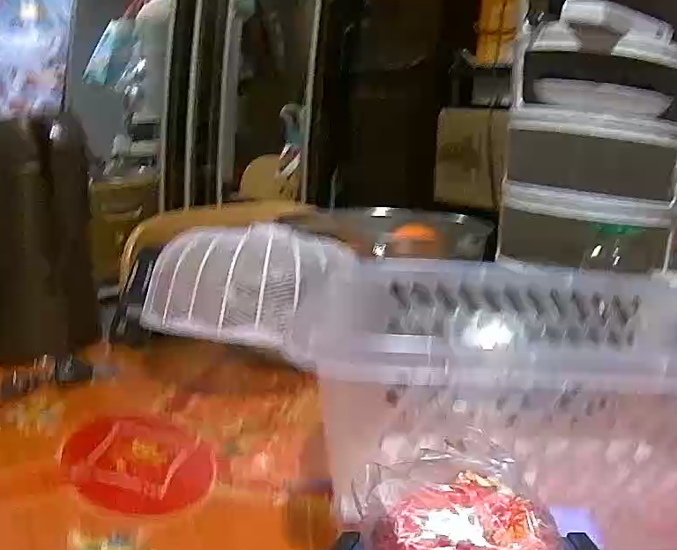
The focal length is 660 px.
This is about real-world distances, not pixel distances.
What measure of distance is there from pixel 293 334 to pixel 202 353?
0.381m

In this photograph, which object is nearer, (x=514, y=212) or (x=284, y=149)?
(x=514, y=212)

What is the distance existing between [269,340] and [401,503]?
1.398 feet

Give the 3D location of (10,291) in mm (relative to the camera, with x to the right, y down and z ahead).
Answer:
(-357, 3, 649)

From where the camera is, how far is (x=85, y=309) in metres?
0.708

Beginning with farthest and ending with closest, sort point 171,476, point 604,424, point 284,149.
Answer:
1. point 284,149
2. point 171,476
3. point 604,424

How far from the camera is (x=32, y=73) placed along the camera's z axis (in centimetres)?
99.4

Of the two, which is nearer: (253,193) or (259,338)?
(259,338)

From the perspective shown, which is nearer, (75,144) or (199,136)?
(75,144)

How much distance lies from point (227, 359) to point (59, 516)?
11.89 inches

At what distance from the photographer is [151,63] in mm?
1933

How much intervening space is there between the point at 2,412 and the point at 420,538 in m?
0.528

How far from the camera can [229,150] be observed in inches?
53.31

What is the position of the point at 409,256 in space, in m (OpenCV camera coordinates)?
(0.089, -0.023, 0.828)

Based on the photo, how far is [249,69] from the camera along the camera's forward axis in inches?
102.45

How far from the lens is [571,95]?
745mm

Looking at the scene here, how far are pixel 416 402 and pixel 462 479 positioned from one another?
173 mm

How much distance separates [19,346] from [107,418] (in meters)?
0.209

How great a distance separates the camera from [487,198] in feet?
4.867

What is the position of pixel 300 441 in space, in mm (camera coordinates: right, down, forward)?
(-31, 125, 490)

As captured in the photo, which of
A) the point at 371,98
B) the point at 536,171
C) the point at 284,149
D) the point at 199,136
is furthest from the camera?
the point at 284,149

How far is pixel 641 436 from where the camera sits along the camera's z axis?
301mm

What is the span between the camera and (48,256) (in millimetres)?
659
